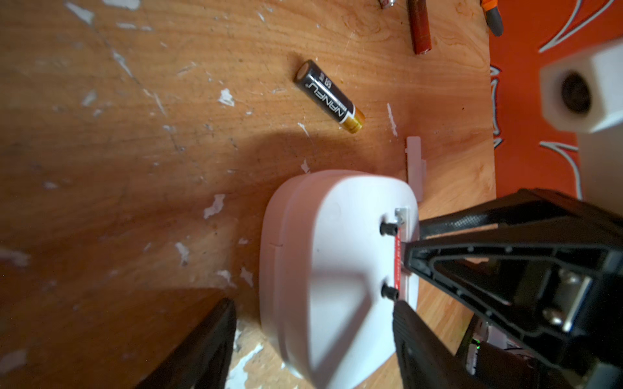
Quick question, how long is the black-and-gold AA battery near column 312, row 80? A rough figure will do.
5 centimeters
For this image, determine the depth of the black-and-gold AA battery near column 312, row 80. A rough figure will do.
11 centimeters
Exceeds 2.5 centimeters in width: the black-and-gold AA battery near column 312, row 80?
No
